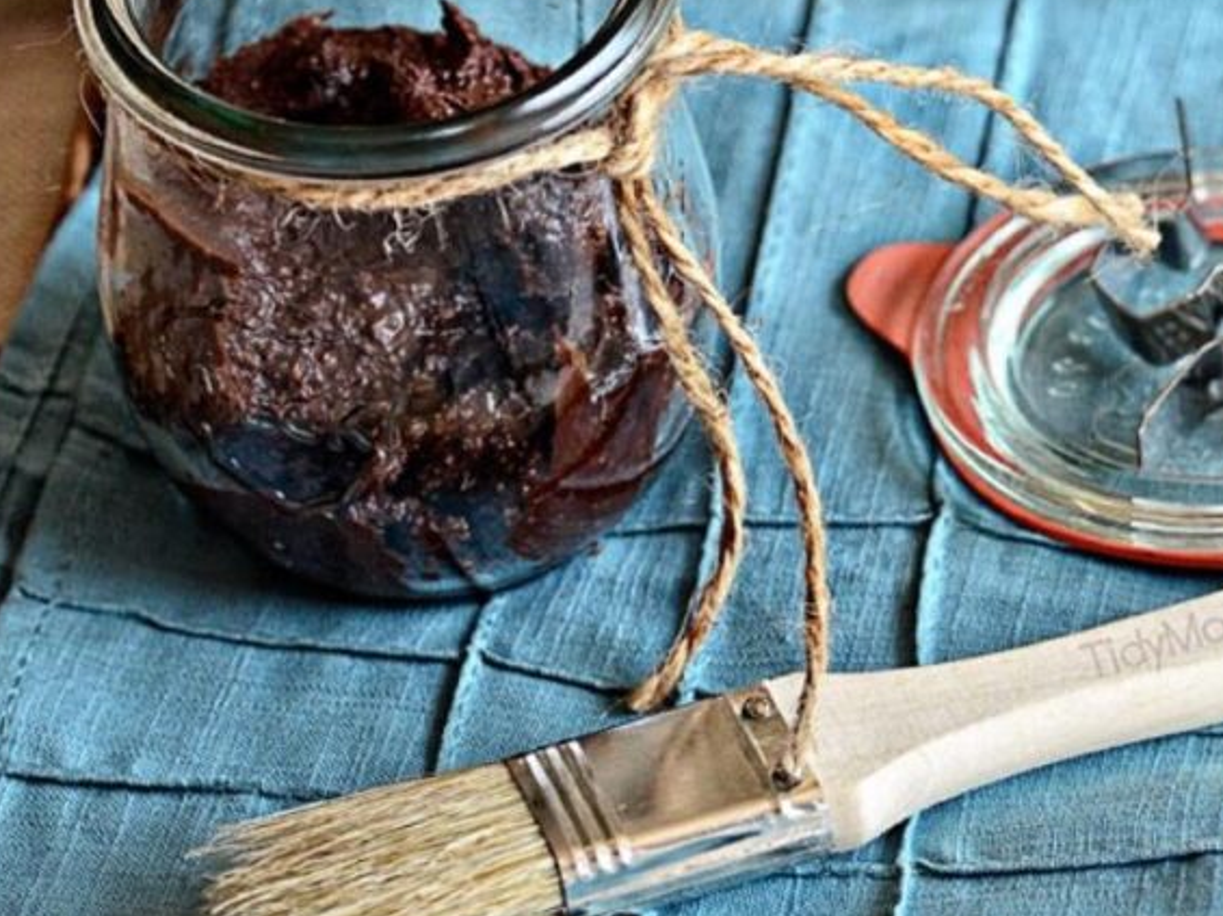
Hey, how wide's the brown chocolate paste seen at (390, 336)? Roughly 6.7 cm.
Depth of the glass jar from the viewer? I'd estimate 51.3 cm.
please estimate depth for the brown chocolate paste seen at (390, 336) About 49.2 cm.
